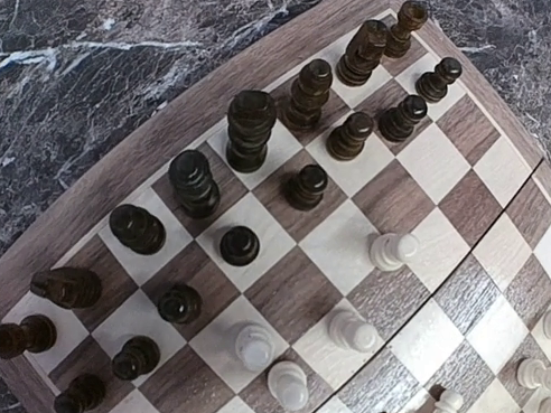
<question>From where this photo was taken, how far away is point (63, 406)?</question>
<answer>113mm</answer>
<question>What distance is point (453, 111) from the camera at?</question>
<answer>179mm</answer>
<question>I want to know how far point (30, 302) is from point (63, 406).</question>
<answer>52mm</answer>
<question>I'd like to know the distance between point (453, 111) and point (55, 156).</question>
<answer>211mm</answer>
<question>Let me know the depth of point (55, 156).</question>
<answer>185mm</answer>
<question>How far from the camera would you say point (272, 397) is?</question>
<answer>146mm</answer>
